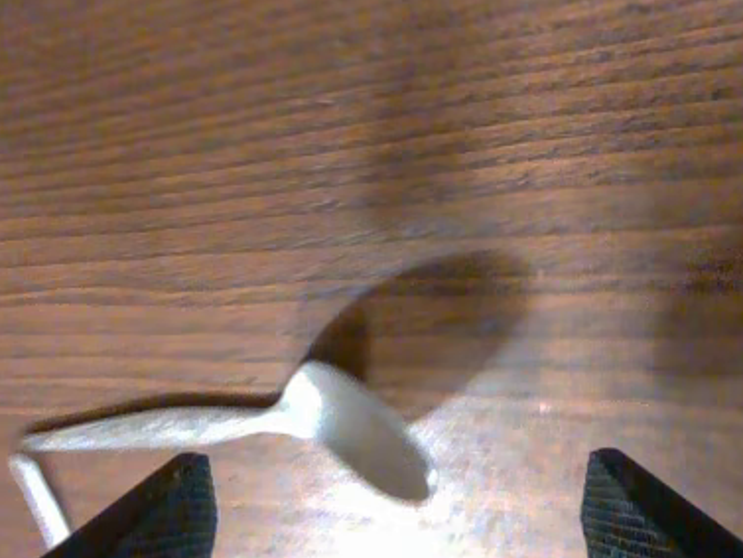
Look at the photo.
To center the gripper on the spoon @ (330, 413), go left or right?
Left, no doubt.
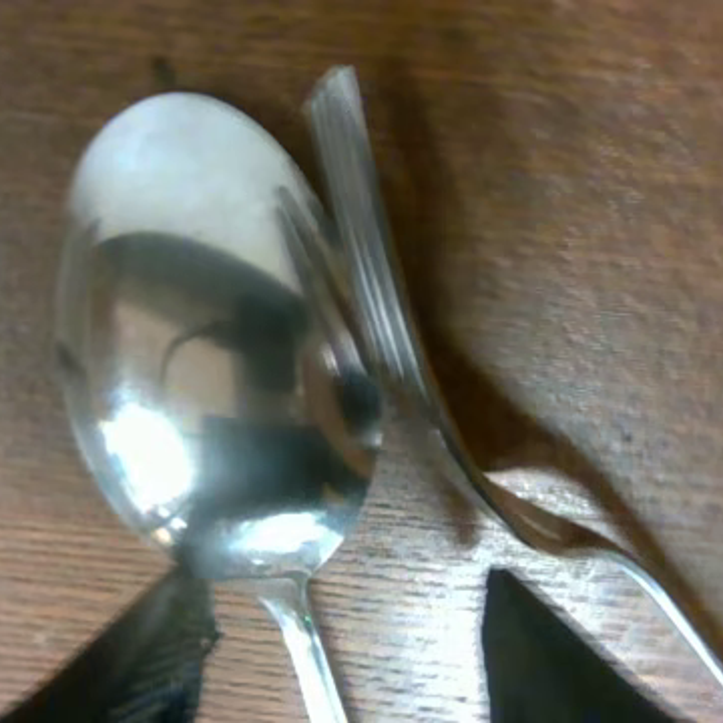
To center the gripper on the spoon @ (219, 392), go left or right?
Left, no doubt.
